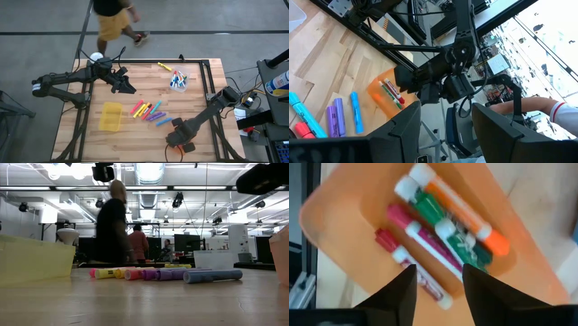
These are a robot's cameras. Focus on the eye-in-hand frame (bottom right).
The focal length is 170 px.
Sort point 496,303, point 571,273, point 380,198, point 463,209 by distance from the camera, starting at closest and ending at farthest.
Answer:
point 496,303
point 463,209
point 380,198
point 571,273

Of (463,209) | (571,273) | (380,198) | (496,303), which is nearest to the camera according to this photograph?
(496,303)

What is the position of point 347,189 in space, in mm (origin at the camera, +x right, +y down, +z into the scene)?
(-88, -56, 167)

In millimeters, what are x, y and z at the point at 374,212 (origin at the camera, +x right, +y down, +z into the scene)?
(-63, -34, 174)

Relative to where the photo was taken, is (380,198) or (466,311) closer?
(380,198)

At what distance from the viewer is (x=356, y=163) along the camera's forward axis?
15.7 cm

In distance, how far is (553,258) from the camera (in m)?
0.183

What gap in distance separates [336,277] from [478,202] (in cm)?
19.6

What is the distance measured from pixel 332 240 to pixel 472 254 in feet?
0.503

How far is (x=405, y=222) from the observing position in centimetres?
15.8

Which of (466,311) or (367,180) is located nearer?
(367,180)

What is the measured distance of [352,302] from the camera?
0.228 metres

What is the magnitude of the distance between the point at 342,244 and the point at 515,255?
19.3cm

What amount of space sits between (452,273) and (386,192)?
115mm

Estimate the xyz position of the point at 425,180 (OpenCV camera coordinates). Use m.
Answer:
(-0.006, -0.052, 0.136)

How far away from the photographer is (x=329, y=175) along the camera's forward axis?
164mm

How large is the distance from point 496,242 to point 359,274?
15.8 cm

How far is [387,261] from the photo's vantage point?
0.194 metres

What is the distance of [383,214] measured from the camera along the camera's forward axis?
17.5 centimetres

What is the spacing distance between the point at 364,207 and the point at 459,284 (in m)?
0.140

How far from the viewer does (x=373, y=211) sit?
174 millimetres

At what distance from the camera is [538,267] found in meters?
0.189

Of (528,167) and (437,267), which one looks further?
(437,267)
